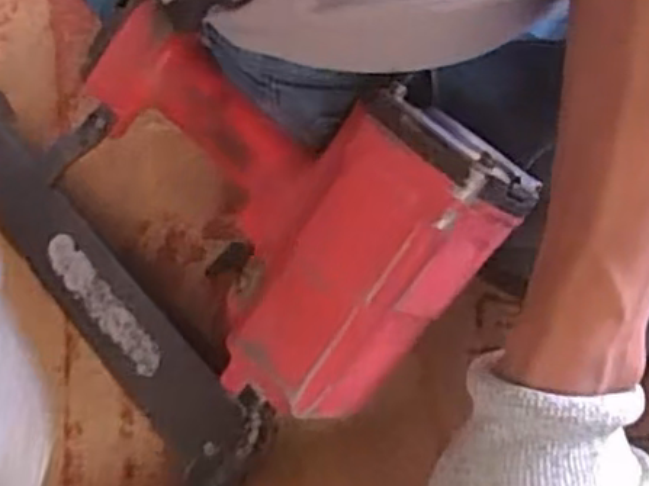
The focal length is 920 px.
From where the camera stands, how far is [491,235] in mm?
428

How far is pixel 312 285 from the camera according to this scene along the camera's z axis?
1.390 ft

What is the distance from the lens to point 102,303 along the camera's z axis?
1.697 ft

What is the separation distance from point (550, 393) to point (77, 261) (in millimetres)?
292

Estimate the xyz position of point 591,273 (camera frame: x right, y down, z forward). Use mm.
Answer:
(99, 11, 336)

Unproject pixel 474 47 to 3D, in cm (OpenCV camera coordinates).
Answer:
(7.5, -9.7, 44.5)

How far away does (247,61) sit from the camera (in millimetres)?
463

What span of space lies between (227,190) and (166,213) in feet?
0.14

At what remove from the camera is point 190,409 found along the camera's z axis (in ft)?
1.56

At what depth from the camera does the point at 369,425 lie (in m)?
0.50

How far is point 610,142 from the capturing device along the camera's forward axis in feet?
1.08

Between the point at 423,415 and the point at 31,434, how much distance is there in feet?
0.70

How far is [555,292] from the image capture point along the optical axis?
34.5 cm

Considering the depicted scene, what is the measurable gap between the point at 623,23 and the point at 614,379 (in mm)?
139

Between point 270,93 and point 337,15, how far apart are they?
5.9 cm

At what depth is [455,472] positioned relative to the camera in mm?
362

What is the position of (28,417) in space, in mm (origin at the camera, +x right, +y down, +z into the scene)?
(-107, 62, 356)
